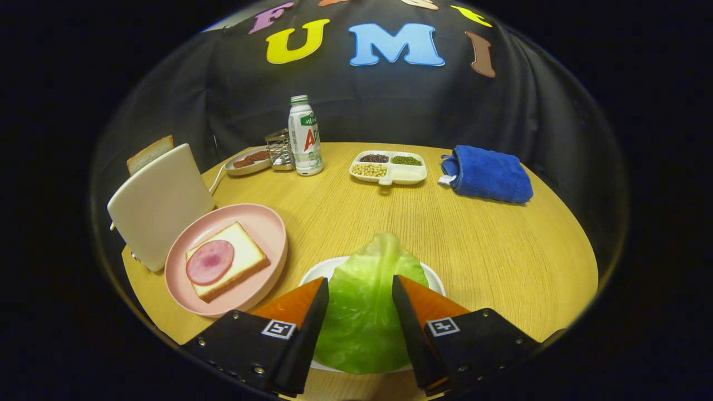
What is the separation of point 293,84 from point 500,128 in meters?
0.852

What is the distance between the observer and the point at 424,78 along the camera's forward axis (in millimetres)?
447

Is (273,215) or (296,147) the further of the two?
(296,147)

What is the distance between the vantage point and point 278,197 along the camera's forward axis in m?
0.325

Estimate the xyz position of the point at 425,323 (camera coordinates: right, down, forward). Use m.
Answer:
(0.033, 0.070, 0.067)

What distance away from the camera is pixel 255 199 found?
0.323 metres

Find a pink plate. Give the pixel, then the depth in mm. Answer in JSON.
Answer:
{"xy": [267, 223], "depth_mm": 236}

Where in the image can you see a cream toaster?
(159, 203)

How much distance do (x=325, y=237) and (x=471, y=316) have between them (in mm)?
204

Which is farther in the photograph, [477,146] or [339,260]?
[477,146]

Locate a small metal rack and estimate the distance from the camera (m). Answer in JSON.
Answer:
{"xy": [279, 150], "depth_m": 0.399}

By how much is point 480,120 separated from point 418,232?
0.609 m

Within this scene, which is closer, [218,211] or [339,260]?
[339,260]

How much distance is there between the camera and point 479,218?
24.9 centimetres

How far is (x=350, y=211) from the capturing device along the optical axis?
279 mm

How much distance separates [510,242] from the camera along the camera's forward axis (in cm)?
19.6

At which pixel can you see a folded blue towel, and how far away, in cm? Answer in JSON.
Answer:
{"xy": [487, 174], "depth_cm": 28.2}

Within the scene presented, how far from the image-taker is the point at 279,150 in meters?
0.400

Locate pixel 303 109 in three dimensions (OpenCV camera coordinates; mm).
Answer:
(-118, -221, 306)

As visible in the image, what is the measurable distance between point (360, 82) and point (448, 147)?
1.416 ft

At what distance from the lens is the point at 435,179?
0.359m

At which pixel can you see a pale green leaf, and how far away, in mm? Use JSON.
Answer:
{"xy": [365, 284], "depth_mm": 137}

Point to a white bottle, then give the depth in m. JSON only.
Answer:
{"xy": [304, 137], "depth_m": 0.339}
